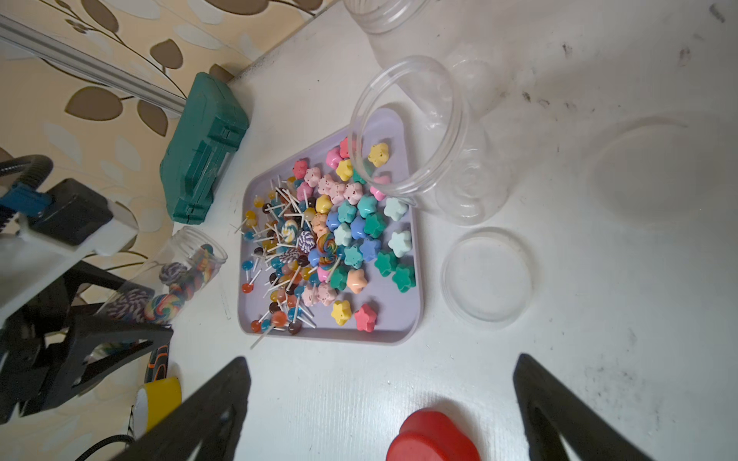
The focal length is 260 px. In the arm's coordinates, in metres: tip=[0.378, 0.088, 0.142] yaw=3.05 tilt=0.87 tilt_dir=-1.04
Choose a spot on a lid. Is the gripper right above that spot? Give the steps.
Lid: at (485, 272)
Going straight down, the gripper lands at: (475, 327)
Gap right in the picture ≈ 0.011 m
Gap up in the picture ≈ 0.039 m
Picture right, in the arm's axes = (cos(yaw), sin(yaw)) = (cos(3.05), sin(3.05)) = (-0.996, 0.091)
Picture up, in the arm's axes = (-sin(yaw), cos(yaw)) = (-0.091, -0.996)
Move = gap right × picture right + gap up × picture up = 0.011 × (-0.996, 0.091) + 0.039 × (-0.091, -0.996) = (-0.015, -0.038) m
Target = tip + move = (0.378, 0.088) + (-0.015, -0.038) = (0.363, 0.050) m
Length of the move = √((-0.015)² + (-0.038)²) = 0.041 m
Lined up (within 0.02 m)? 0.041 ≥ 0.02, so no
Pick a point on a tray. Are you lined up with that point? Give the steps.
Tray: at (398, 308)
Going straight down, the gripper lands at: (475, 327)
Gap right in the picture ≈ -0.068 m
Gap up in the picture ≈ 0.011 m
Picture right, in the arm's axes = (cos(yaw), sin(yaw)) = (cos(3.05), sin(3.05)) = (-0.996, 0.091)
Picture up, in the arm's axes = (-sin(yaw), cos(yaw)) = (-0.091, -0.996)
Move = gap right × picture right + gap up × picture up = -0.068 × (-0.996, 0.091) + 0.011 × (-0.091, -0.996) = (0.067, -0.017) m
Target = tip + move = (0.378, 0.088) + (0.067, -0.017) = (0.445, 0.071) m
Length of the move = √(0.067² + (-0.017)²) = 0.069 m
Lined up (within 0.02 m)? 0.069 ≥ 0.02, so no
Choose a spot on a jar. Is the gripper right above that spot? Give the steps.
Jar: at (447, 145)
Going straight down, the gripper lands at: (475, 327)
Gap right in the picture ≈ 0.024 m, after correcting for the viewing angle (in raw pixels, the point is left of the landing spot)
Gap up in the picture ≈ 0.088 m
Picture right, in the arm's axes = (cos(yaw), sin(yaw)) = (cos(3.05), sin(3.05)) = (-0.996, 0.091)
Picture up, in the arm's axes = (-sin(yaw), cos(yaw)) = (-0.091, -0.996)
Move = gap right × picture right + gap up × picture up = 0.024 × (-0.996, 0.091) + 0.088 × (-0.091, -0.996) = (-0.032, -0.085) m
Target = tip + move = (0.378, 0.088) + (-0.032, -0.085) = (0.346, 0.003) m
Length of the move = √((-0.032)² + (-0.085)²) = 0.091 m
Lined up (within 0.02 m)? 0.091 ≥ 0.02, so no
